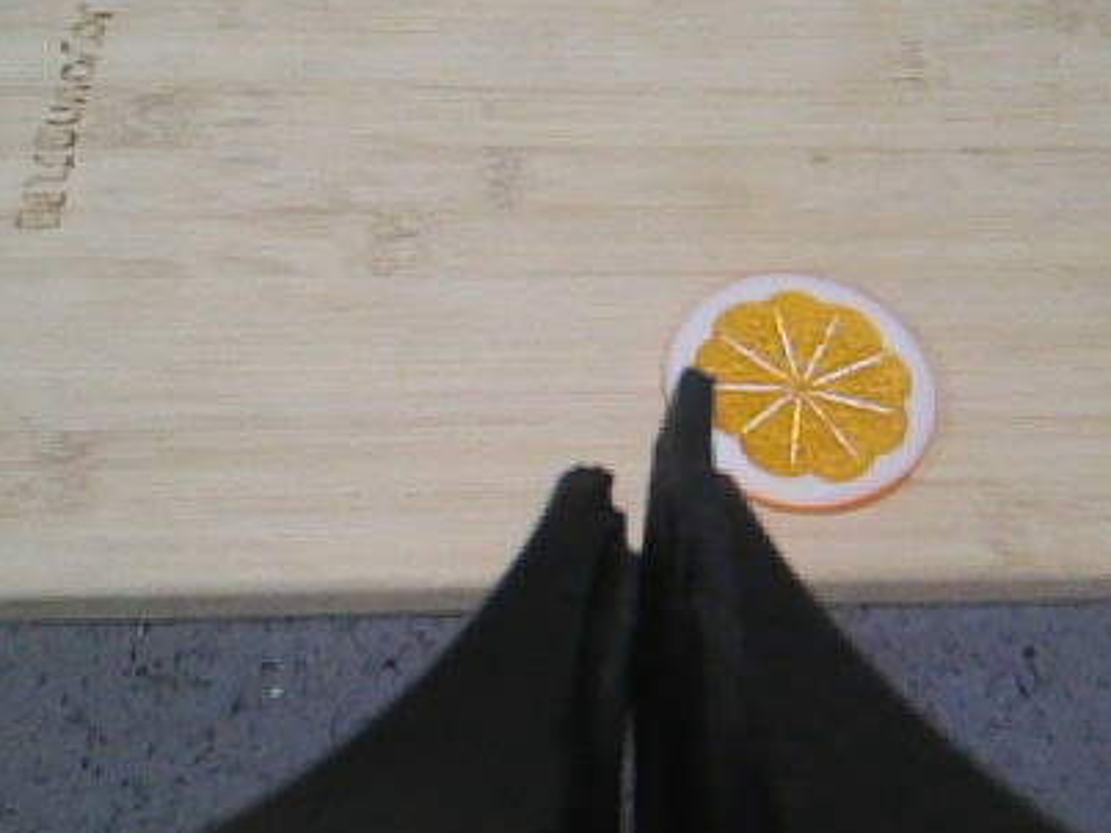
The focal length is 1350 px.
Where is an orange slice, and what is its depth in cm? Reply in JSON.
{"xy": [809, 393], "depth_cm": 28.6}
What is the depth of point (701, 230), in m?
0.314
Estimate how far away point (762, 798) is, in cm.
7.2
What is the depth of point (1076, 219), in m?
0.321
